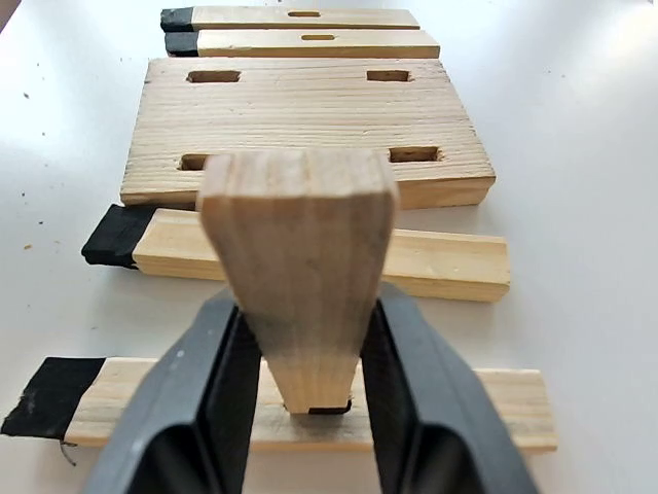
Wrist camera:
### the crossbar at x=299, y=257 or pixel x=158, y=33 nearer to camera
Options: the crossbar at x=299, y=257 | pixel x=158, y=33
the crossbar at x=299, y=257

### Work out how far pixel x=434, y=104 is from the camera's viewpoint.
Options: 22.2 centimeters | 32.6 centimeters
22.2 centimeters

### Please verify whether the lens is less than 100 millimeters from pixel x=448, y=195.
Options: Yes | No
No

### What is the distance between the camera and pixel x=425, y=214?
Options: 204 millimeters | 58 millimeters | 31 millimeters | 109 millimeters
204 millimeters

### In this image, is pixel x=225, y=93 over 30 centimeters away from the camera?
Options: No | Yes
No

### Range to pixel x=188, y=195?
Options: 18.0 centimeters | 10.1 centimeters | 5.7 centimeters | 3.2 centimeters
18.0 centimeters

